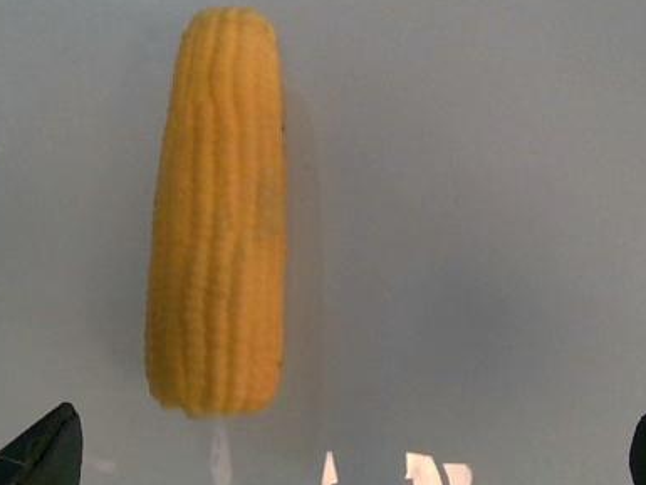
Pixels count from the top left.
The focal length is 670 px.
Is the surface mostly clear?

Yes, most of the surface is empty.

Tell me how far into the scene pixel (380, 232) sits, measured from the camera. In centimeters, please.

approximately 28 cm

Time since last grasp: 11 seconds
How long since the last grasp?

11 seconds

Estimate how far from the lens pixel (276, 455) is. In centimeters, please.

approximately 26 cm

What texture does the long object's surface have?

Bumpy rows running lengthwise

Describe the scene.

A yellow ear of corn lies on a plain grey surface, left of center. Dark gripper tips show at the lower left and right edges. A few bright patches, which look like reflections, appear along the bottom.

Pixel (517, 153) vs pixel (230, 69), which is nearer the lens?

pixel (230, 69)

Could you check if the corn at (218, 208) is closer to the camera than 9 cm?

no

